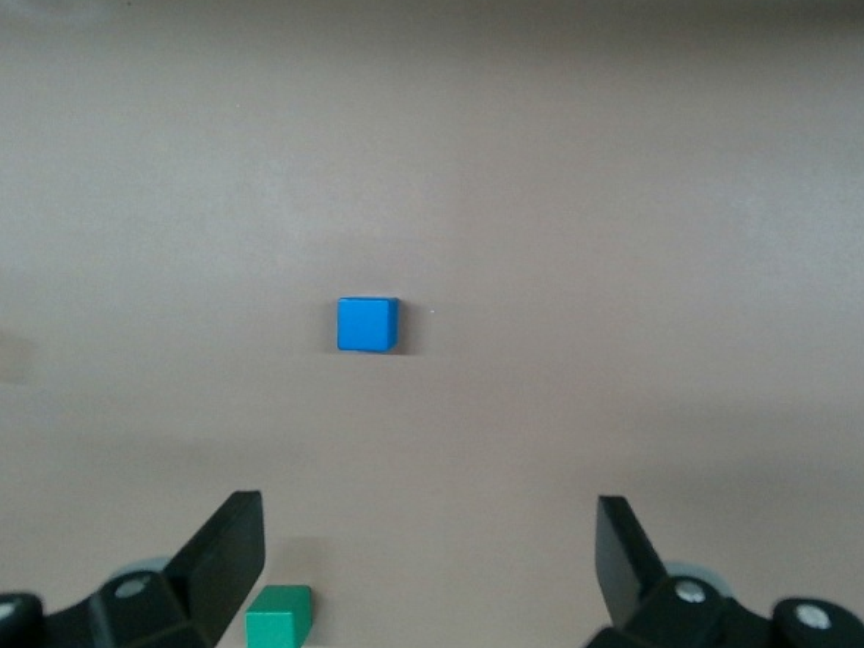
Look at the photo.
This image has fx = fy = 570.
Only counting the approach direction, the block at (367, 321) is forward of the fingertip plane by 37.5 cm.
Measured left/right from the fingertips, the block at (367, 321) sits 8.5 cm to the left.
